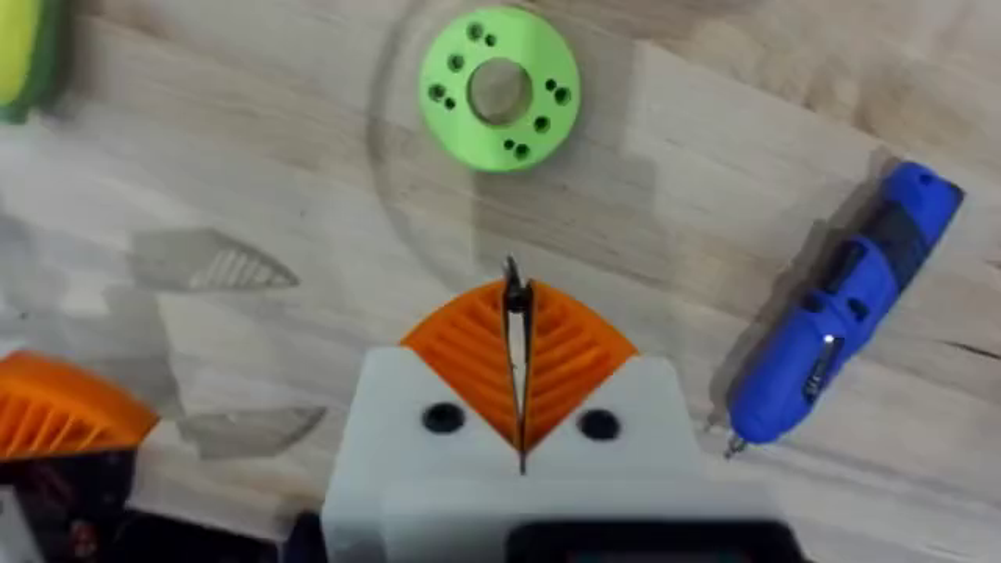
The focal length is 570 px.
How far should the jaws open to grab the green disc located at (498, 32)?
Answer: ~8.7 cm.
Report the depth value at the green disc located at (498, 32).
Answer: ~30.3 cm.
